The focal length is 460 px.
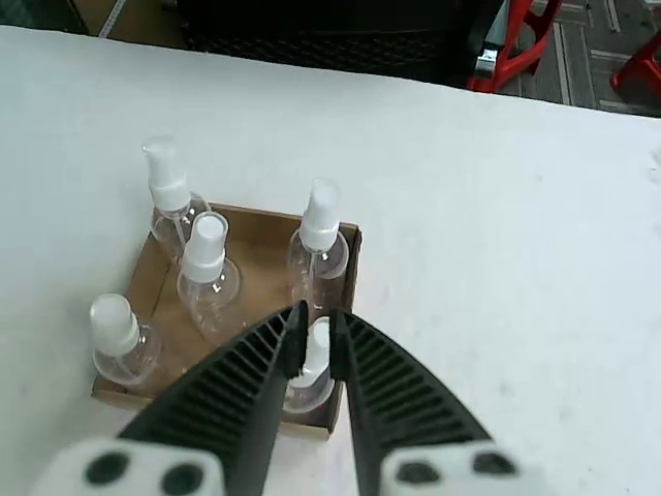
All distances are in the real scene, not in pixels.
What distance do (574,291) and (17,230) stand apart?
49.0 centimetres

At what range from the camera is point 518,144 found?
0.481 metres

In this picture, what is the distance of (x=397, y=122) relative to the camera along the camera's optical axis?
1.602 ft

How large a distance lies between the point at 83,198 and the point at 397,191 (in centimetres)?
29.1

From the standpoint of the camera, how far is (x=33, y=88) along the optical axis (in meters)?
0.483

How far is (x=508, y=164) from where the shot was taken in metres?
0.468

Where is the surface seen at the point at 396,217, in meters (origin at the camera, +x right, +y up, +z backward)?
(0.052, 0.029, -0.433)

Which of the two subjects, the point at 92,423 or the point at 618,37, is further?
the point at 618,37

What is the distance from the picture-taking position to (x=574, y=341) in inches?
15.13

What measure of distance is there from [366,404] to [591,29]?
2125 mm

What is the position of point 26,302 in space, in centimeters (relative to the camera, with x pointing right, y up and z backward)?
(-25.7, -4.4, -38.2)

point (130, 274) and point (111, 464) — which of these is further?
point (130, 274)

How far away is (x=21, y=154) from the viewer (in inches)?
17.57

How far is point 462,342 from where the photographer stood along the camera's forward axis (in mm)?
379

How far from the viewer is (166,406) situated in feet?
0.297

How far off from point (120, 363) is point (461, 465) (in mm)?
239

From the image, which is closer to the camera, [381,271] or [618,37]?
[381,271]
